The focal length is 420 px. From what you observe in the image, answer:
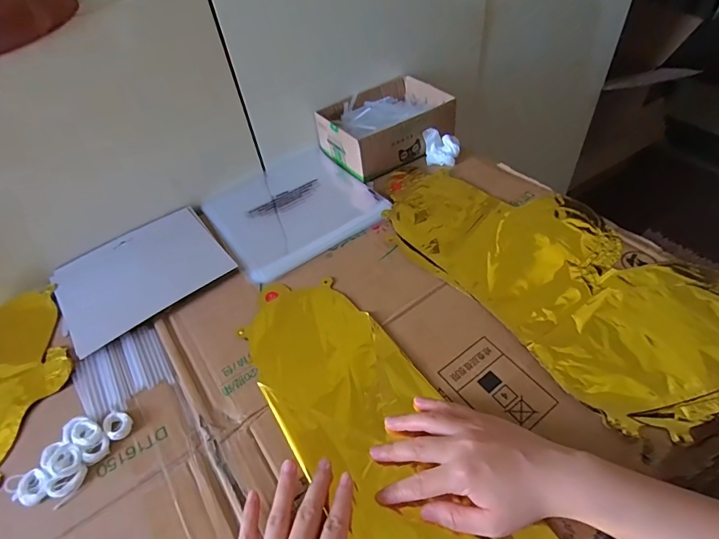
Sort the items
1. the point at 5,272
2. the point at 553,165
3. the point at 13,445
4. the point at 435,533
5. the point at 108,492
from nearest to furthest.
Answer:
the point at 435,533 → the point at 108,492 → the point at 13,445 → the point at 5,272 → the point at 553,165

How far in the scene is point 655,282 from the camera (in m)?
0.451

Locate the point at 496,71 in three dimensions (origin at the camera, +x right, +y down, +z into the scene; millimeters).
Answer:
(421, -609, 1281)

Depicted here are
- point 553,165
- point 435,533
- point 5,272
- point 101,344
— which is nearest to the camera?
point 435,533

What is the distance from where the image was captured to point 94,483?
0.367 m

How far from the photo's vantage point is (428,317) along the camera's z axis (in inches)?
17.66

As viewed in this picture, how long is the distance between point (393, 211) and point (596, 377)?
12.16 inches

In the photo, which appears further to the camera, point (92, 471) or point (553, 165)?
point (553, 165)

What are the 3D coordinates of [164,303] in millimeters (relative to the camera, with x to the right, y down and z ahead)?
(-233, 41, 497)

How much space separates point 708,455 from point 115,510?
72.4 centimetres

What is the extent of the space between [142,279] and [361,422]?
333mm

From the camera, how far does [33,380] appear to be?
1.465 feet

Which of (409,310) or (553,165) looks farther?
(553,165)

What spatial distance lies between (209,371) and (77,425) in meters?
0.126

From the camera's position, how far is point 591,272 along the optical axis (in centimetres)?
46.6

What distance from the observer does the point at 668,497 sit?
0.940 ft

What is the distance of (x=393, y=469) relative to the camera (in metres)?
0.353

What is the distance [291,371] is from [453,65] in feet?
2.182

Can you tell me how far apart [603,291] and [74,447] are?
54.5cm

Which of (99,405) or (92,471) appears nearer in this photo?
(92,471)

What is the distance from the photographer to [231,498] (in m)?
0.349

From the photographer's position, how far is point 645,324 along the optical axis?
0.422 m

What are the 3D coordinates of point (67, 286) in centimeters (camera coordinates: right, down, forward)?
(-37.0, 2.1, 52.7)
